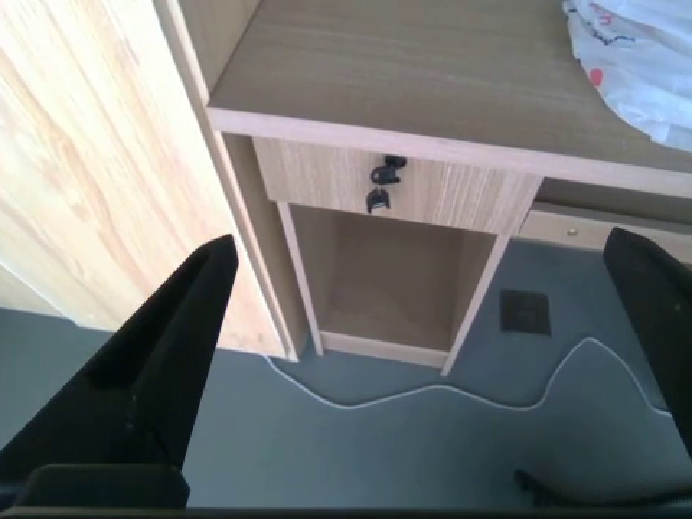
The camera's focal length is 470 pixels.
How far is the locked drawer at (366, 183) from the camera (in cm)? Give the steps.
Actual span ≈ 28.3 cm
Edge pixels: (261, 169), (527, 205)
Span in the image = √((527 − 261)² + (205 − 169)²) = 268 px
Distance = focal length × actual span / span in the image = 470 × 28.3 / 268 = 49.6 cm
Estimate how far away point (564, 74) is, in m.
0.459
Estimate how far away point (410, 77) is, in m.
0.449
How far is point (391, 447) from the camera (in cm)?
97.2
